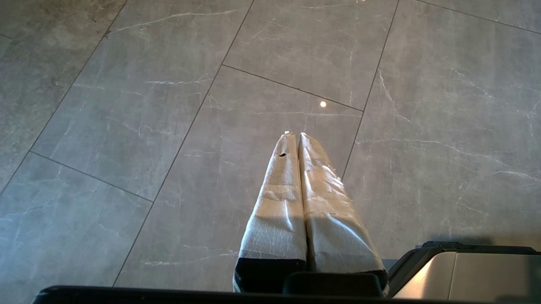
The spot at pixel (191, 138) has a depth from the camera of 707 mm.
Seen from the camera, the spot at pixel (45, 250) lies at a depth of 638 mm.
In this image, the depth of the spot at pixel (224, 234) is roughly 637 mm.
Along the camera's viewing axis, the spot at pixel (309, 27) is 795 mm out.
